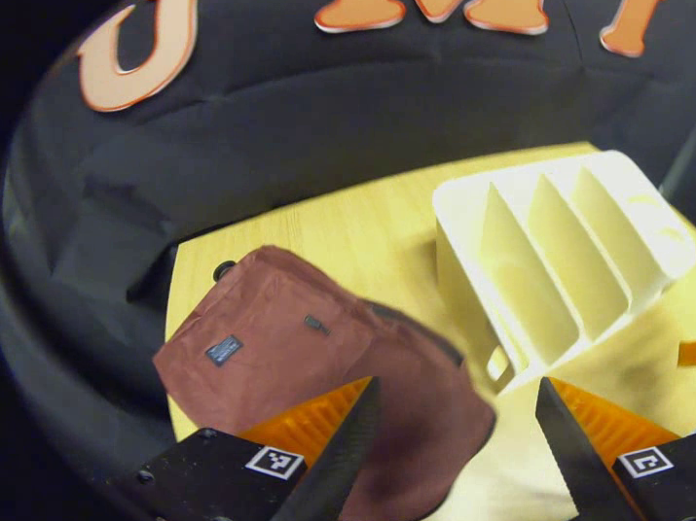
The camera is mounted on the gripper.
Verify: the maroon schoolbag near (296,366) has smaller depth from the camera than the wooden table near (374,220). Yes.
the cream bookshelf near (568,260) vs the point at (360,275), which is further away point at (360,275)
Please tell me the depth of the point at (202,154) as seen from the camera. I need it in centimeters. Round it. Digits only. 47
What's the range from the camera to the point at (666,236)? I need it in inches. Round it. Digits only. 11
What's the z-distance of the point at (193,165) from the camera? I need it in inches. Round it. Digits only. 19
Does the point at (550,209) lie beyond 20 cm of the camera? Yes.
